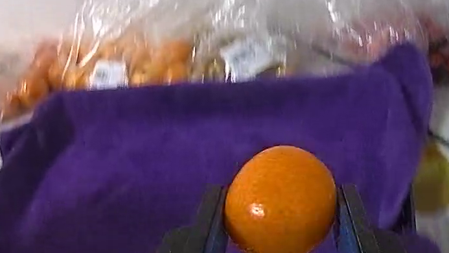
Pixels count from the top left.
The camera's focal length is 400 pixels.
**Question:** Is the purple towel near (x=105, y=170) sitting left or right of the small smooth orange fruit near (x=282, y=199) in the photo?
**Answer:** Left

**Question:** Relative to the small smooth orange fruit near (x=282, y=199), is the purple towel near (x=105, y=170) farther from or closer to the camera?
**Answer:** Farther

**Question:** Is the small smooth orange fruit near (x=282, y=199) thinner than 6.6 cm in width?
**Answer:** Yes

